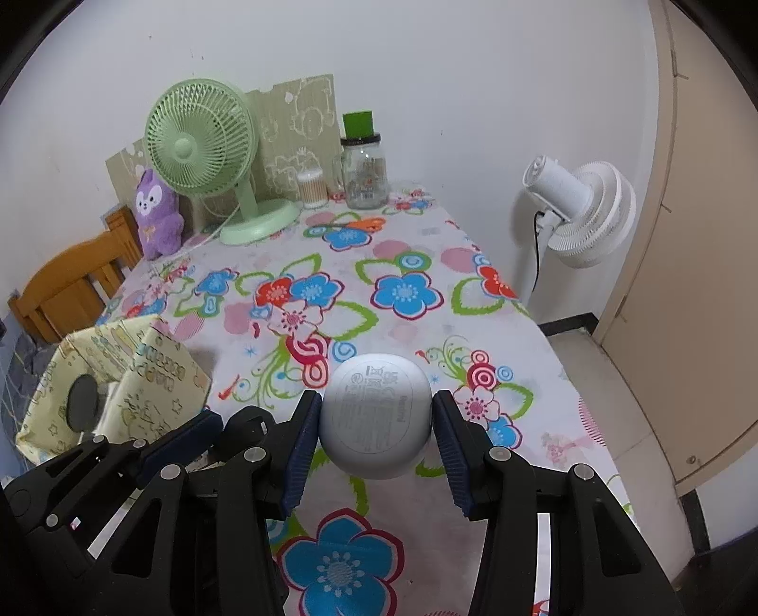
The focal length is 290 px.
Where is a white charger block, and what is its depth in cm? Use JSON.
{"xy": [374, 429], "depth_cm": 10.3}
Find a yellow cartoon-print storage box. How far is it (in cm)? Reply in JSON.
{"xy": [161, 390], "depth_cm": 18.3}
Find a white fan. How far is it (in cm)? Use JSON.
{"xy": [585, 221], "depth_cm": 48.6}
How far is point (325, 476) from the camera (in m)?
0.192
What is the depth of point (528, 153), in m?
0.588
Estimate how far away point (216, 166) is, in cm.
34.7
